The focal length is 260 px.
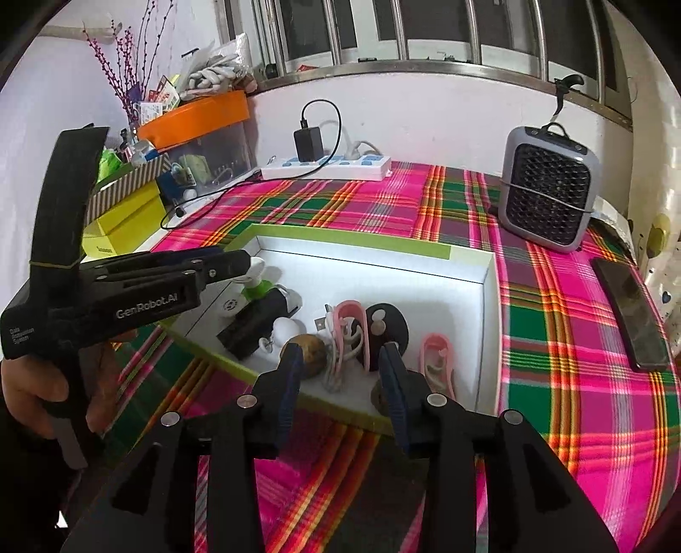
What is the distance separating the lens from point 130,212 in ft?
1.143

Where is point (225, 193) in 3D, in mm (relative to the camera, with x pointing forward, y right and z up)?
(480, -234, 190)

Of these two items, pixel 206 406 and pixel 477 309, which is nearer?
pixel 206 406

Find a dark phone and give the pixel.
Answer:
[630, 315]

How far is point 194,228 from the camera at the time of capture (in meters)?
0.380

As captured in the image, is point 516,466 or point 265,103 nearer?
point 516,466

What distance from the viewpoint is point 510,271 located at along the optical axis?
22.1cm

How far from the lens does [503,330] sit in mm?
175

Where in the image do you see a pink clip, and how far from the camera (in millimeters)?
(347, 323), 166 millimeters

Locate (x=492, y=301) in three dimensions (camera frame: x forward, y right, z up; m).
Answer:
(0.165, 0.111, -0.012)

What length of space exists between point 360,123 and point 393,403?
1.772ft

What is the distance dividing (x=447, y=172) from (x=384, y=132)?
0.155 meters

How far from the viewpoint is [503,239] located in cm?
26.1

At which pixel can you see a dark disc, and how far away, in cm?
(385, 328), 16.0 cm

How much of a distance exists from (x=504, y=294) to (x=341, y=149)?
0.469m

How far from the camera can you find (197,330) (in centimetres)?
21.1

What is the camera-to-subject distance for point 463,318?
0.187m

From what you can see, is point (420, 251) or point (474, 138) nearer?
point (420, 251)

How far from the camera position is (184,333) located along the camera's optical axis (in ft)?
0.669

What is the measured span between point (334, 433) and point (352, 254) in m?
0.159
